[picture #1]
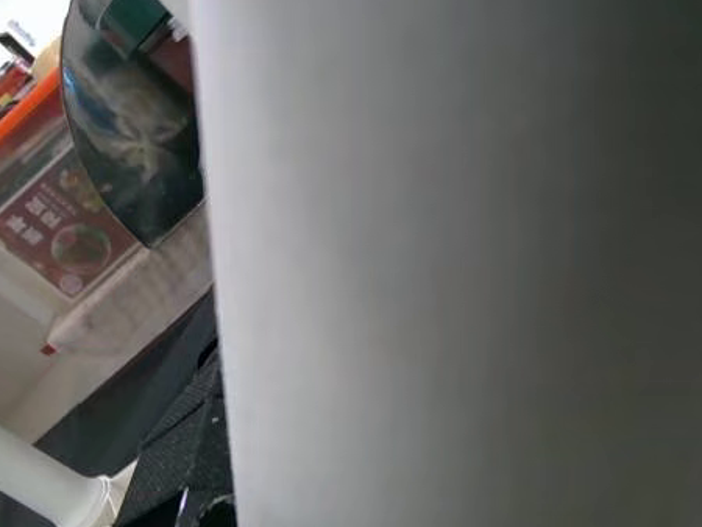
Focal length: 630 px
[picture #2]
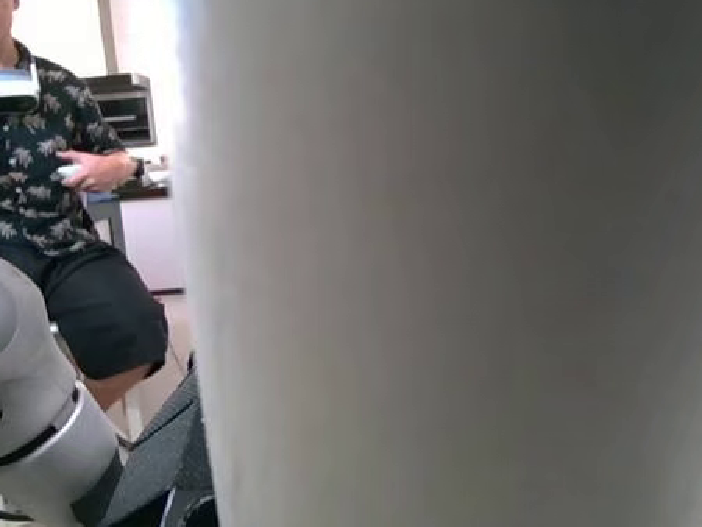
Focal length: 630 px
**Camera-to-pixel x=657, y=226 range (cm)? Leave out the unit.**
4.4

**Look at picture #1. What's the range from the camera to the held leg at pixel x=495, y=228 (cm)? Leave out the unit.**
4.3

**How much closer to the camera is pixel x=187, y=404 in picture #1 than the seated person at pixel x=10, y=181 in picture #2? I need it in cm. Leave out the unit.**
105.1

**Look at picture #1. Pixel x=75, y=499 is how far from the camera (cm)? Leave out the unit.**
47.6

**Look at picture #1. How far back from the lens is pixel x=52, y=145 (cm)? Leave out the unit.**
90.8

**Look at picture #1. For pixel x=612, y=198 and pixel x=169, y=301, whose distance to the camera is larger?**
pixel x=169, y=301

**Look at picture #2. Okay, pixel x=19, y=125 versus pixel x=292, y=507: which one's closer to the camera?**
pixel x=292, y=507

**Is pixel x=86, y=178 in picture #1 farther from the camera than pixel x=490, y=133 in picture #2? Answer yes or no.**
Yes

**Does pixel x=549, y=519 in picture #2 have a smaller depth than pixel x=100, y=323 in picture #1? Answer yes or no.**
Yes

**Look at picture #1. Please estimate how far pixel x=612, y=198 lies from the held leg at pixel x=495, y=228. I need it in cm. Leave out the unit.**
0.8

